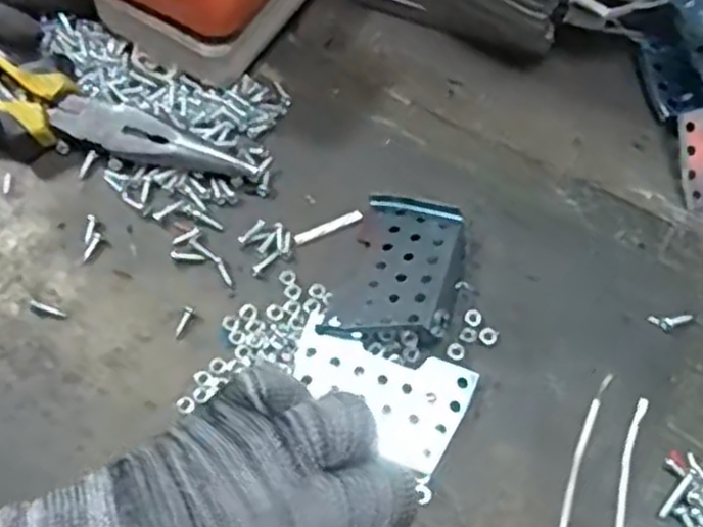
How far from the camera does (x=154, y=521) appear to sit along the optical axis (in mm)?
213

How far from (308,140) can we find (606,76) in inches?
5.93

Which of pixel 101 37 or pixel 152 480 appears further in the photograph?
pixel 101 37

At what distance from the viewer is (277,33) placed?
38.6cm

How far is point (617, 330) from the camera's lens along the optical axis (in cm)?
31.9

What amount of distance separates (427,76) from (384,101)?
27 mm

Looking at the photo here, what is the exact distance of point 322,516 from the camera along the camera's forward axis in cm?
22.1

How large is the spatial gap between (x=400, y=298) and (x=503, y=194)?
0.262 feet

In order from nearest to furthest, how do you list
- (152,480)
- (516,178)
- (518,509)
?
1. (152,480)
2. (518,509)
3. (516,178)

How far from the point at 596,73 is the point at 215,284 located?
211 millimetres

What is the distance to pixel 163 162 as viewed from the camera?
0.351m

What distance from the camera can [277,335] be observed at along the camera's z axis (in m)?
0.321

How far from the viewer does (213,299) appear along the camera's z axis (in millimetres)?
330

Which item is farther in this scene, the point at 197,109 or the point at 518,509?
the point at 197,109

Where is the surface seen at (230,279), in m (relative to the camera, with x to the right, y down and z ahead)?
(-0.051, 0.007, 0.334)

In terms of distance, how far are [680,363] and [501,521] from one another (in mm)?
100

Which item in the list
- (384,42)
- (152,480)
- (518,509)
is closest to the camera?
(152,480)

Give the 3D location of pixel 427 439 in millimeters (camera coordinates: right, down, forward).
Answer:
(29, 68, 297)

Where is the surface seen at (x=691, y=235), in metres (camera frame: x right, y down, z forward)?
(0.152, -0.013, 0.339)

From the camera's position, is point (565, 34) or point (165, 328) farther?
point (565, 34)

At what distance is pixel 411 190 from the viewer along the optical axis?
0.350 meters

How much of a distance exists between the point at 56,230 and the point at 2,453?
0.097 metres

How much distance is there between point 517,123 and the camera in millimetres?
368
